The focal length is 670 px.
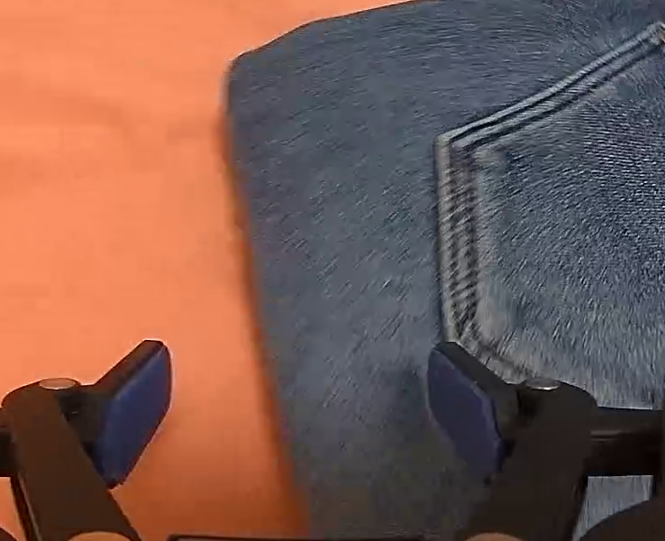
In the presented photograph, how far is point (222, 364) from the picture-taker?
205 mm

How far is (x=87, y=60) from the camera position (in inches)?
10.40

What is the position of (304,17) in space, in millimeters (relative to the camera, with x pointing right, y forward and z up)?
(-12, 284, 113)

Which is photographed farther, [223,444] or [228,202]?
[228,202]

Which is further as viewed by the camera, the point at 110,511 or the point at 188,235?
the point at 188,235

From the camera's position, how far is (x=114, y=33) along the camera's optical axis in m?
0.27

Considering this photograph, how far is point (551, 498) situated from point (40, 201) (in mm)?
211

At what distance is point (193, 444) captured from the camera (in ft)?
0.63

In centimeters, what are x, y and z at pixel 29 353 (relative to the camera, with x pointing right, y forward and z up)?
(-9.7, 20.0, -2.9)

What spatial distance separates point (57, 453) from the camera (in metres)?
0.08

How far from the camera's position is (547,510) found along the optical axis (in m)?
0.07

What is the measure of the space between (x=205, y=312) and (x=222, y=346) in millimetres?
13

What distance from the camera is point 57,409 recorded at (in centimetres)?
9.0

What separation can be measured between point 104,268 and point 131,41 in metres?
0.11

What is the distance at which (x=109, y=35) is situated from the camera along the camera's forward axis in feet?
0.89

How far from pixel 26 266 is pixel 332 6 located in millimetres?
177

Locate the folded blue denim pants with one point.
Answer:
(593, 206)

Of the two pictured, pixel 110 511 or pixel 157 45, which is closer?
pixel 110 511
